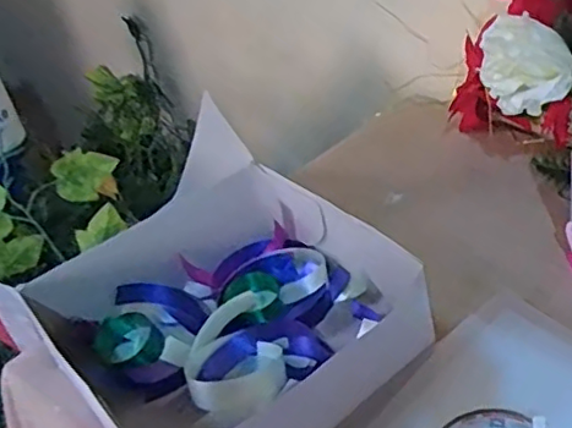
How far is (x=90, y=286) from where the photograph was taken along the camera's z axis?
0.532 meters

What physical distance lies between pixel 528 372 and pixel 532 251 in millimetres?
128

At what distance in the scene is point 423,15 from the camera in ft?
2.471

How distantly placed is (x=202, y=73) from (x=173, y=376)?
0.785m

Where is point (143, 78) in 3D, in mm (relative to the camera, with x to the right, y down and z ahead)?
(-266, -261, 1368)

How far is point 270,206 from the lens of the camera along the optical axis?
0.594 metres

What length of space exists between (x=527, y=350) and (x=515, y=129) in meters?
0.311

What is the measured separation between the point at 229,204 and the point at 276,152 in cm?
53.4

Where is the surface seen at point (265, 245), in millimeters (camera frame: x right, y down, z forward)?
(-16, 26, 595)

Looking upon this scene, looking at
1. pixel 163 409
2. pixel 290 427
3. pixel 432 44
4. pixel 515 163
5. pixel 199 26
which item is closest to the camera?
pixel 290 427

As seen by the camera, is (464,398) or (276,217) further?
(276,217)

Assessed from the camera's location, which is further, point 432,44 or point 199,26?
point 199,26

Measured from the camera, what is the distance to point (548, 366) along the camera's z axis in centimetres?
44.6

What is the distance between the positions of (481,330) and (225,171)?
0.245 metres

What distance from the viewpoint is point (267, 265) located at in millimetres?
574

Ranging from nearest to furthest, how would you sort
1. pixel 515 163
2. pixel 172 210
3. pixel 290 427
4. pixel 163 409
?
pixel 290 427, pixel 163 409, pixel 172 210, pixel 515 163

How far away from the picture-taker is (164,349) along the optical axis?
1.747 feet

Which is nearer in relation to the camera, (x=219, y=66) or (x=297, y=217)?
(x=297, y=217)

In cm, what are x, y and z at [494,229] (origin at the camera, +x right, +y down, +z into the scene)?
(17.9, 1.4, 56.8)

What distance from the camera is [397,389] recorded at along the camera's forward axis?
0.454 metres

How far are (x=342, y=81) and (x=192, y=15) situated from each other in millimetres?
322

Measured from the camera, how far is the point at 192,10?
111.1cm

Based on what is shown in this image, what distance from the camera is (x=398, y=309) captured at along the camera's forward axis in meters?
0.428
